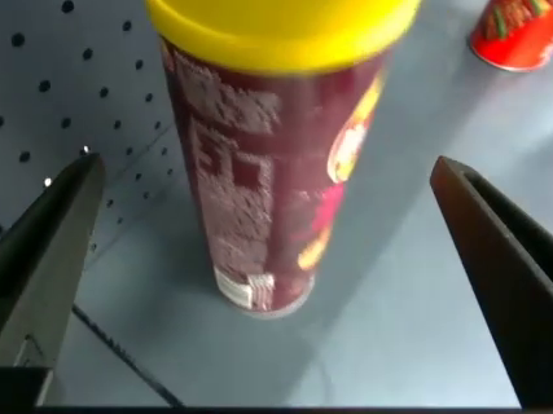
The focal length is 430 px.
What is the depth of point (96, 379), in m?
0.25
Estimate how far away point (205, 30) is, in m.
0.09
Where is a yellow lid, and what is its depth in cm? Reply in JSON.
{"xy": [281, 10], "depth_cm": 8.9}
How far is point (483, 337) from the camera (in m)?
0.25
